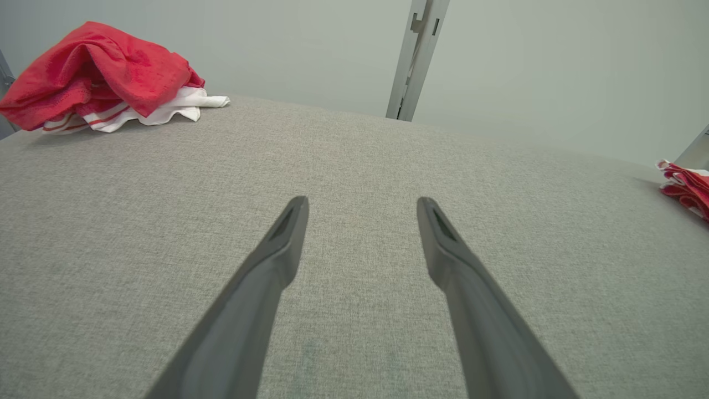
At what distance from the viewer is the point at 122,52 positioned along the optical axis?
27.7 cm

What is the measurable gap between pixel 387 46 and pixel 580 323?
0.63 metres

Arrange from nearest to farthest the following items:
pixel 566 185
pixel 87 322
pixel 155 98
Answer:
pixel 87 322, pixel 155 98, pixel 566 185

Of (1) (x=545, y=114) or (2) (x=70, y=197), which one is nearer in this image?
(2) (x=70, y=197)

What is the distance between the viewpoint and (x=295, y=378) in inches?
5.57

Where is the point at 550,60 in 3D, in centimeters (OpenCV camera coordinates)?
(48.8, -32.7, 65.1)

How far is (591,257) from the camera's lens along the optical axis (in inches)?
9.39

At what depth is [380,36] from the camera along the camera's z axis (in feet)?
2.02

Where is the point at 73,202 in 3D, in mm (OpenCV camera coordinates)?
(-218, 9, 199)

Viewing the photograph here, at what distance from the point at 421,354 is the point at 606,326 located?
149 millimetres

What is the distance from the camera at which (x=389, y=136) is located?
0.36m

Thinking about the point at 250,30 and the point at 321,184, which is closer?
the point at 321,184

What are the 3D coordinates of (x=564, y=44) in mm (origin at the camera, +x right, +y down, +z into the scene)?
(509, -358, 629)

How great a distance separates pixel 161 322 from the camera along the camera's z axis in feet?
0.49

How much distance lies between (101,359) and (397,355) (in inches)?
6.29

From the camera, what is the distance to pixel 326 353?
0.15 m

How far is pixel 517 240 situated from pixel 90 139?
16.94 inches

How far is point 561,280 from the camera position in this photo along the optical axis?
0.21 meters

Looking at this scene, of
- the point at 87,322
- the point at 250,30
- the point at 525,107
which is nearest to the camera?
the point at 87,322

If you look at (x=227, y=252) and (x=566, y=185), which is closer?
(x=227, y=252)

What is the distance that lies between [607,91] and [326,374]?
3.175 ft

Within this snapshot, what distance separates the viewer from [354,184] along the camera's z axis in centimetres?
26.2

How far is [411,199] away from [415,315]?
112mm
